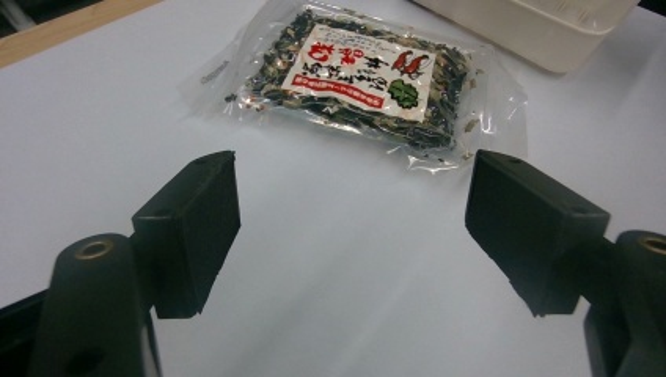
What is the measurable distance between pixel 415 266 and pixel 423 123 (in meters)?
0.113

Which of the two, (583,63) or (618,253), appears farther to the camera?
(583,63)

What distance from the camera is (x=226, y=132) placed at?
0.269 m

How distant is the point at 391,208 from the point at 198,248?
0.599 ft

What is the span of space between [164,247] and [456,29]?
39.5 centimetres

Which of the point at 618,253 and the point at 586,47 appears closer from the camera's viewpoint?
the point at 618,253

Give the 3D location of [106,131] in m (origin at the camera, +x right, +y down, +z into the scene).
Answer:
(-0.174, -0.044, 0.260)

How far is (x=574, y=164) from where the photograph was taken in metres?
0.281

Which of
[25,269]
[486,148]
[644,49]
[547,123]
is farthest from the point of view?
[644,49]

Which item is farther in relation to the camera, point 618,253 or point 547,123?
point 547,123

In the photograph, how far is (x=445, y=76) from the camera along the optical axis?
1.002 ft

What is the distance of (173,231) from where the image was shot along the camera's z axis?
7.0cm

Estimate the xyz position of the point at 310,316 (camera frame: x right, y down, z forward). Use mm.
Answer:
(-12, 75, 199)

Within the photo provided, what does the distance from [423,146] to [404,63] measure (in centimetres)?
9.7

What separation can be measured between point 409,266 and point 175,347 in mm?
145

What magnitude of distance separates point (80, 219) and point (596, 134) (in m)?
0.416

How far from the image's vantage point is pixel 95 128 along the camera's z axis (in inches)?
10.29

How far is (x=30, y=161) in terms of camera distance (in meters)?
0.241

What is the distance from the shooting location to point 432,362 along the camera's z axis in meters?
0.191

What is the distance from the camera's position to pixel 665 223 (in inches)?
10.14

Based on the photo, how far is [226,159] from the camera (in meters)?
0.093

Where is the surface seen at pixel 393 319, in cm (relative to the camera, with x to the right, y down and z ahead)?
(3.7, 7.8, 20.2)

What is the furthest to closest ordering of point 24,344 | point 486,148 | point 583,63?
point 583,63
point 486,148
point 24,344
